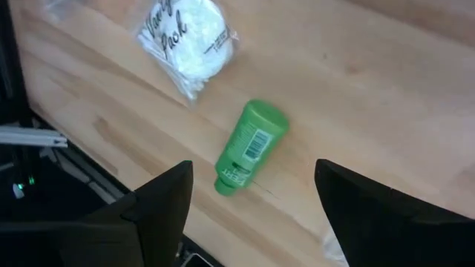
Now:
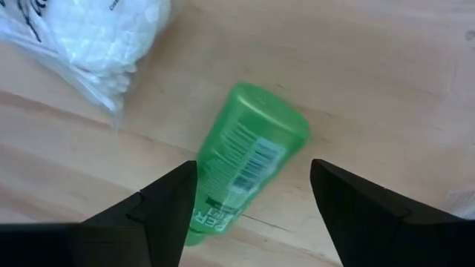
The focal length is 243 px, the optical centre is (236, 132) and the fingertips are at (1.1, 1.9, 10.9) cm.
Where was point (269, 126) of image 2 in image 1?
[264, 123]
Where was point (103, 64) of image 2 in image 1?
[193, 76]
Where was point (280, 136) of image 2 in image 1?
[269, 129]
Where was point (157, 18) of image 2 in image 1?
[224, 60]
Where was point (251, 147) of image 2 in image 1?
[254, 134]
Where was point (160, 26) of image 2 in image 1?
[226, 62]
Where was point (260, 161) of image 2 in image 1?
[259, 141]
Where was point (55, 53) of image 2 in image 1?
[171, 65]
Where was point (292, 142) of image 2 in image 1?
[277, 132]
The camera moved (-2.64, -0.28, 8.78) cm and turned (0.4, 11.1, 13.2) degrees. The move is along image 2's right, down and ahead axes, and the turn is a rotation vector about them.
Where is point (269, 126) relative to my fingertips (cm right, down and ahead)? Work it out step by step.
Match in image 1: (264, 123)
Lens distortion: small
Corrected for the turn = (264, 123) rotated by (-0.4, -11.1, -13.2) degrees = (215, 124)
Shift in x = 215 - 269 = -54 px
Pixels from centre = 215 - 236 = -21 px
Depth = (focal length * move right - pixels from centre * move ahead) / shift = (243 * (-2.64) - (-21) * 8.78) / (-54) = (-641.52 - (-184.38)) / (-54) = -457.14 / (-54) = 8.5 cm
Right of the camera = (x - centre x) * depth / focal length = (269 - 236) * 8.5 / 243 = 1.2 cm
Down from the camera = (y - centre y) * depth / focal length = (126 - 132) * 8.5 / 243 = -0.2 cm
From the fingertips = (right, down, depth) - fingertips = (1.2, -0.2, 8.5) - (1.1, 1.9, 10.9) = (0.1, -2.1, -2.4) cm
If I closed now, would that point be between the fingertips? no
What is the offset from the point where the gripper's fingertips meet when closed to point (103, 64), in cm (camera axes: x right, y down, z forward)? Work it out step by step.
Match in image 1: (193, 76)
Lens distortion: small
Corrected for the turn = (193, 76) rotated by (-0.4, -11.1, -13.2) degrees = (130, 92)
Shift in y = 92 - 64 = 28 px
Pixels from centre = 92 - 132 = -40 px
Depth = (focal length * move down - pixels from centre * move ahead) / shift = (243 * (-0.28) - (-40) * 8.78) / 28 = (-68.04 - (-351.2)) / 28 = 283.16 / 28 = 10.1 cm
Right of the camera = (x - centre x) * depth / focal length = (103 - 236) * 10.1 / 243 = -5.5 cm
Down from the camera = (y - centre y) * depth / focal length = (64 - 132) * 10.1 / 243 = -2.8 cm
From the fingertips = (right, down, depth) - fingertips = (-5.5, -2.8, 10.1) - (1.1, 1.9, 10.9) = (-6.6, -4.7, -0.8) cm
If I closed now, would that point be between the fingertips? no
